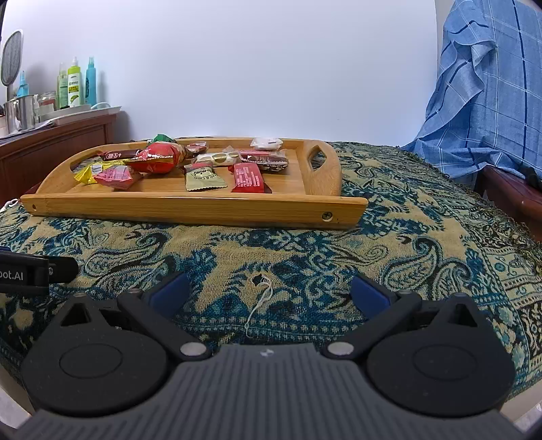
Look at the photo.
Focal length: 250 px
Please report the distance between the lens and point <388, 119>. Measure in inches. From the viewpoint of this photo, point <388, 119> is 26.2 in away.
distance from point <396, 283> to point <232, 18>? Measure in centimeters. The estimated distance from point <232, 18> to point <396, 283> is 76.2 cm.
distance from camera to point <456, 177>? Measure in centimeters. The camera is separated from point <456, 177> by 54.6 cm.
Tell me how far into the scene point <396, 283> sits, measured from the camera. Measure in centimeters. Point <396, 283> appears at a camera distance of 14.8 cm.
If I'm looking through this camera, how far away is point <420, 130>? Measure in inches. In camera coordinates, point <420, 130> has a depth of 26.4 in.
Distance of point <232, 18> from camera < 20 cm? no
